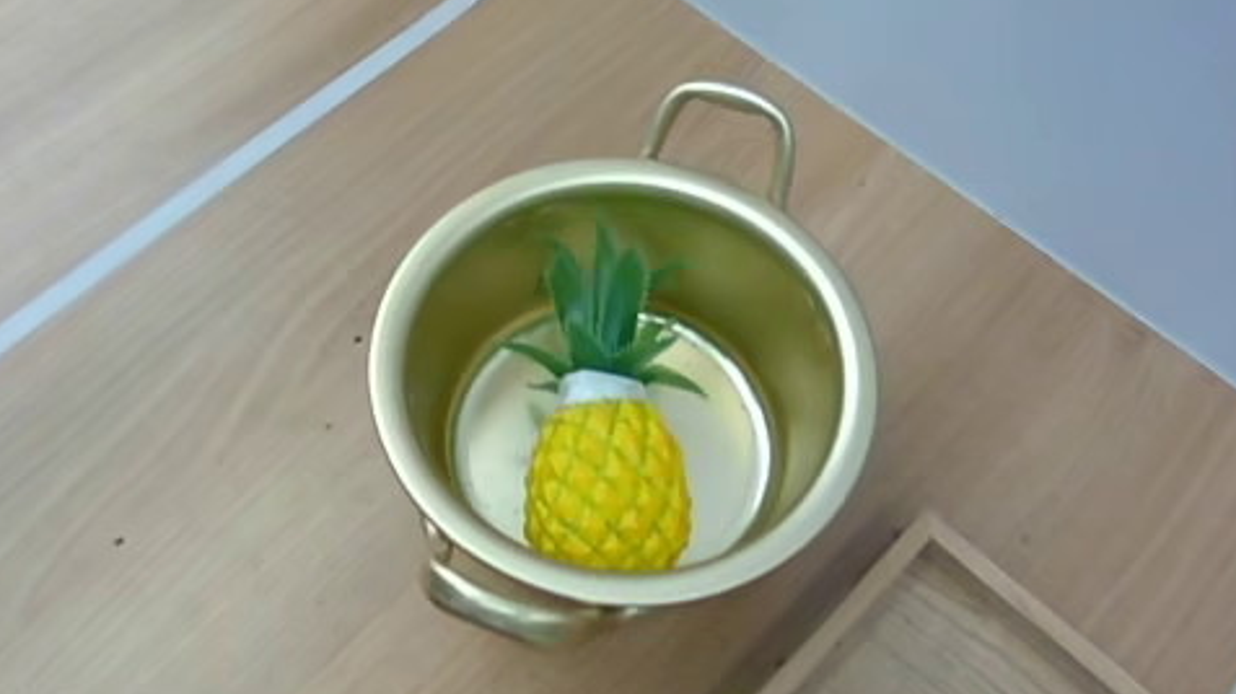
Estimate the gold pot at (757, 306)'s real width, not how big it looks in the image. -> 6.4 inches
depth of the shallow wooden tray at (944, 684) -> 13.8 inches
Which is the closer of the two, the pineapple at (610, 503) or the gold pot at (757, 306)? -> The pineapple
